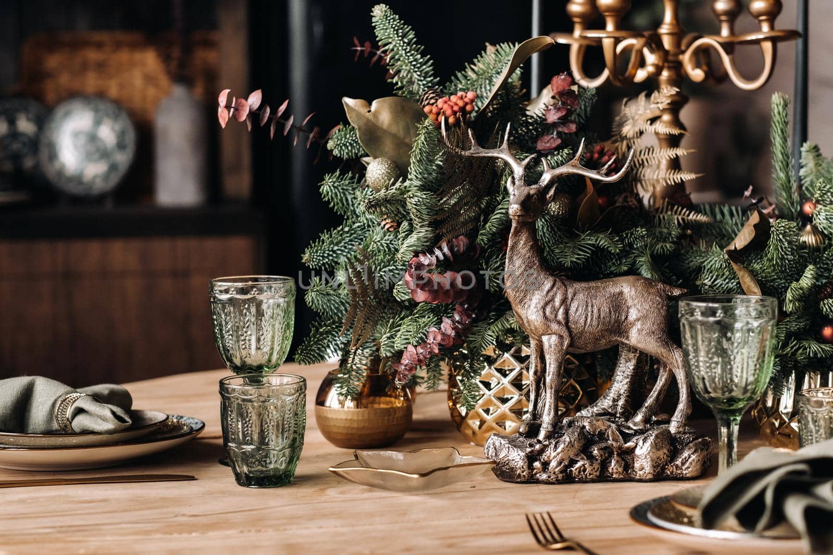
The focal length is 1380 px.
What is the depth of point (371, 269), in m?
1.413
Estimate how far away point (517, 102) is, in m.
1.447
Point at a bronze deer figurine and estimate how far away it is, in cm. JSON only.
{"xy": [580, 307], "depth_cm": 131.5}
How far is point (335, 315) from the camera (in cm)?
145.7
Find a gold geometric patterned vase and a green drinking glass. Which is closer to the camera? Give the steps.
Gold geometric patterned vase: pixel (513, 392), depth ≈ 142.0 cm
Green drinking glass: pixel (728, 357), depth ≈ 122.5 cm
Compare the depths: 122.5 < 142.0
Closer to the camera: green drinking glass
